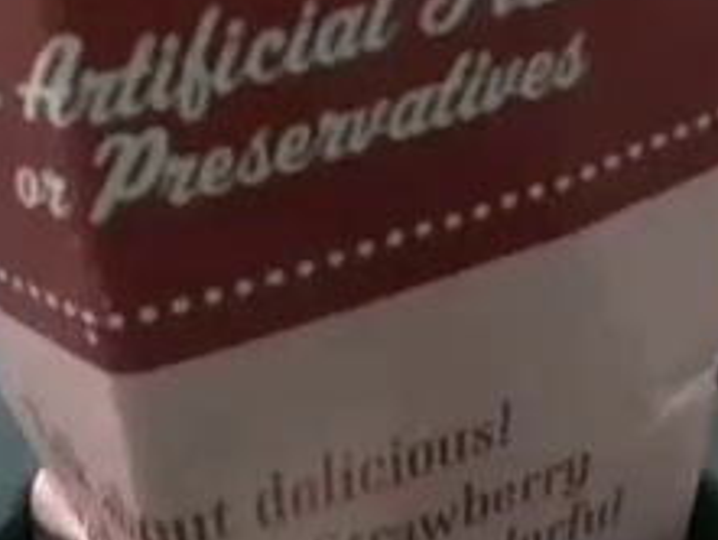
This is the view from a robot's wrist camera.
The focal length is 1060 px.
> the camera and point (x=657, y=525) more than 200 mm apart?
no
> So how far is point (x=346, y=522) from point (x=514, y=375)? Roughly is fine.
It's about 12 mm.
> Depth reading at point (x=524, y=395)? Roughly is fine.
I'd say 60 mm.
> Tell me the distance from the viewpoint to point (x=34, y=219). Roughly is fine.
Looks like 48 mm.
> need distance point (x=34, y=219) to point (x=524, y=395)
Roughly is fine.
It's about 29 mm.
